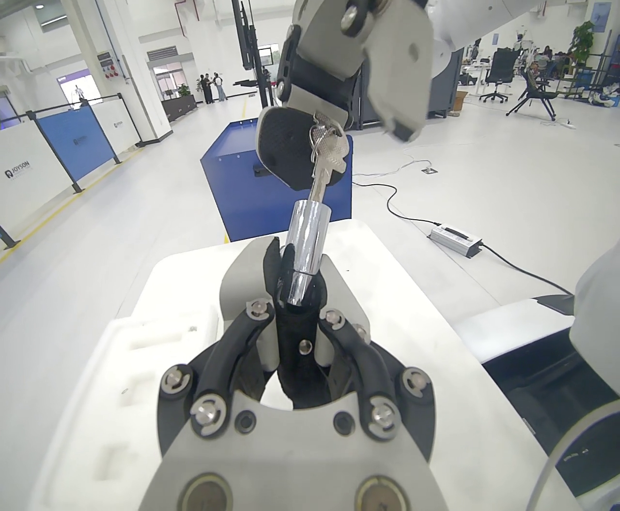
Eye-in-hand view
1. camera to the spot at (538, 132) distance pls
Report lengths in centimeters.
It's roughly 289 centimeters from the lens.
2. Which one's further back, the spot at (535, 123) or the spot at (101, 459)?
The spot at (535, 123) is the more distant one.
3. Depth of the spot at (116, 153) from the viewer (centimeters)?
I'd say 453 centimeters.
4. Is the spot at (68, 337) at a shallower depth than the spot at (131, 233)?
Yep
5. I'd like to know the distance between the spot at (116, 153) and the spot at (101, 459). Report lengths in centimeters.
Just about 599 centimeters.
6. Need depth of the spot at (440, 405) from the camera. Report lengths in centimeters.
I'd estimate 29 centimeters.
